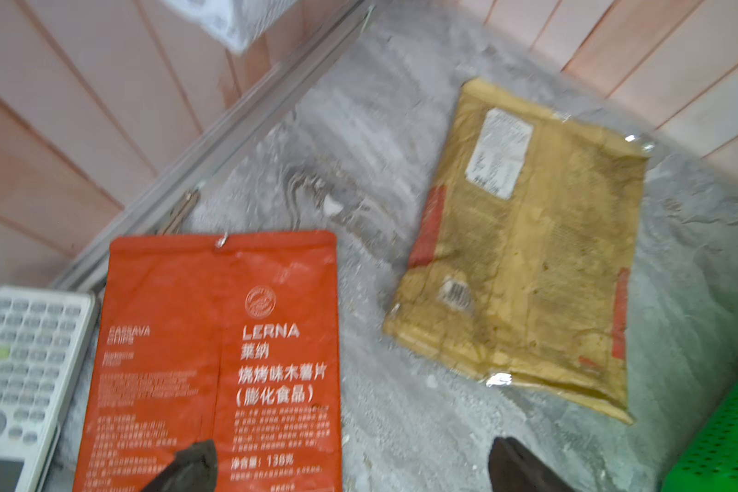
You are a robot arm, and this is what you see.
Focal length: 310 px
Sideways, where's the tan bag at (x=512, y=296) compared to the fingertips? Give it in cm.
14.0 centimeters right.
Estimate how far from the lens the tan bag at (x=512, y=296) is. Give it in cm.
27.3 centimeters.
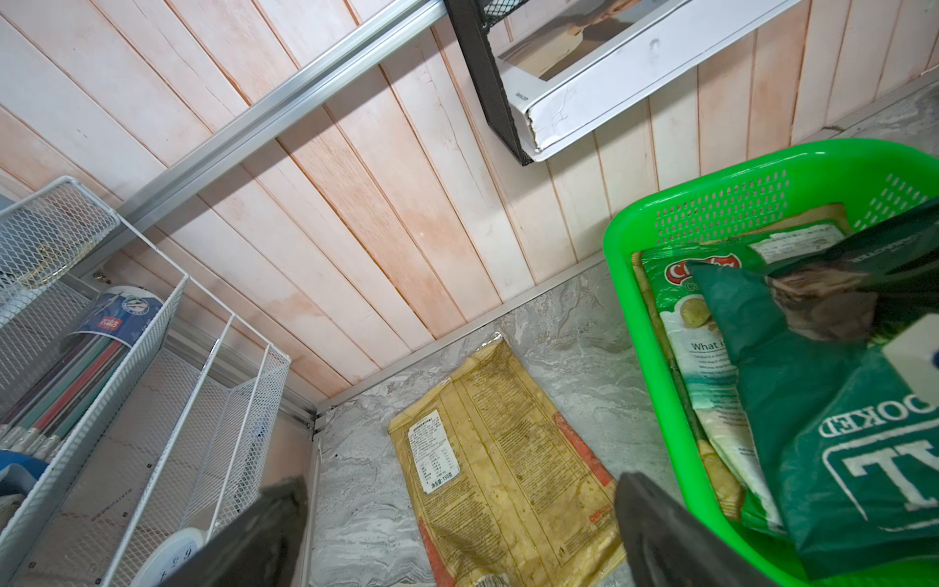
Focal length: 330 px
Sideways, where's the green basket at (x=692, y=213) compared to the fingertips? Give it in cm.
26.5 centimeters right.
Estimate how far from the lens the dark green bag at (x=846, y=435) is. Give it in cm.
21.3 centimeters.
